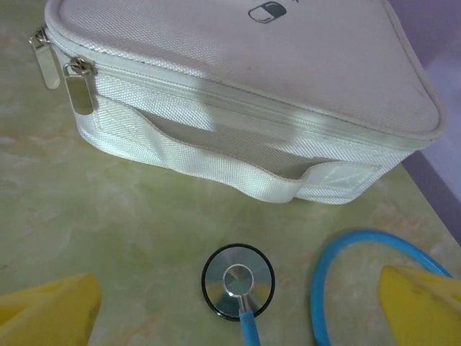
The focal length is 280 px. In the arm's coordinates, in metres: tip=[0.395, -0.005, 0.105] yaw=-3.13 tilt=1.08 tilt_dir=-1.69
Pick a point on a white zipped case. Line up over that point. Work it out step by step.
White zipped case: pixel (245, 65)
Going straight down, the gripper lands at: (202, 325)
Offset right in the picture ≈ 0.005 m
Offset up in the picture ≈ 0.118 m
Picture right, in the arm's axes = (cos(yaw), sin(yaw)) = (cos(-3.13), sin(-3.13)) = (-1.000, -0.012)
Picture up, in the arm's axes = (-sin(yaw), cos(yaw)) = (0.012, -1.000)
Move = offset right × picture right + offset up × picture up = 0.005 × (-1.000, -0.012) + 0.118 × (0.012, -1.000) = (-0.004, -0.118) m
New position = tip + move = (0.395, -0.005) + (-0.004, -0.118) = (0.391, -0.123) m
Length of the move = √((-0.004)² + (-0.118)²) = 0.118 m
Lined up before the move (within 0.02 m)? 0.118 ≥ 0.02, so no
